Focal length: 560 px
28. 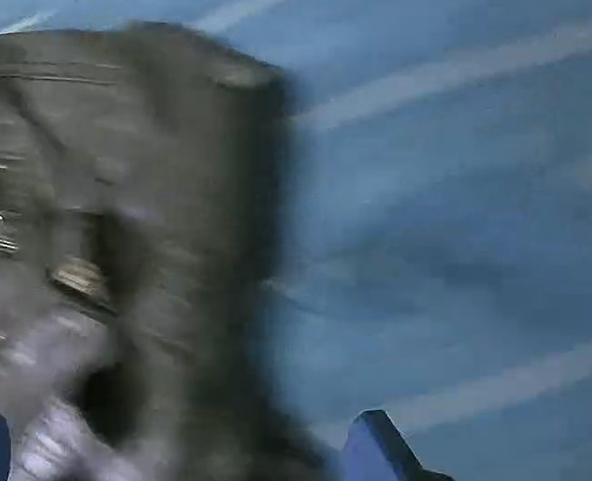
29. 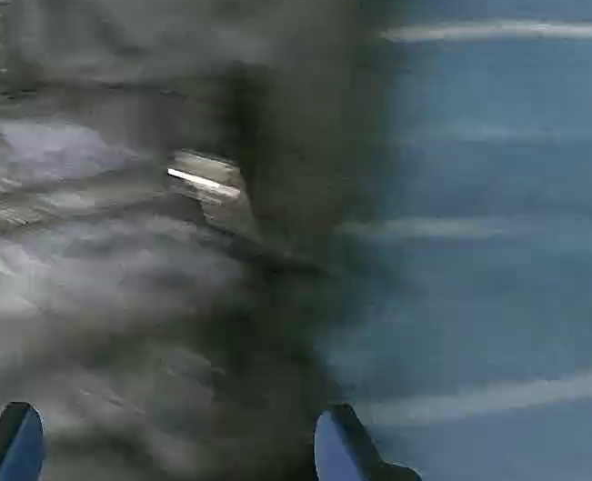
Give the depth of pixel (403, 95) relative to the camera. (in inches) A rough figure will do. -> Around 6 inches.
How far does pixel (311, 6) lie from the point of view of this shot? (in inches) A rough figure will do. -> Around 6 inches.
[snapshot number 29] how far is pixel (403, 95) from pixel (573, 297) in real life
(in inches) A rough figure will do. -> Around 3 inches.
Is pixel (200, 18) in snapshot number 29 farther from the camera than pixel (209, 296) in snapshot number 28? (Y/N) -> N.
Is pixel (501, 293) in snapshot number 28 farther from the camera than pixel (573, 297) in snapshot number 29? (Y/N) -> Y.
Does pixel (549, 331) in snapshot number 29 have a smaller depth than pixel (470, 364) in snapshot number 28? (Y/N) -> Y.
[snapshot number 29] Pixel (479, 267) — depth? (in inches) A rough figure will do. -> Around 6 inches.
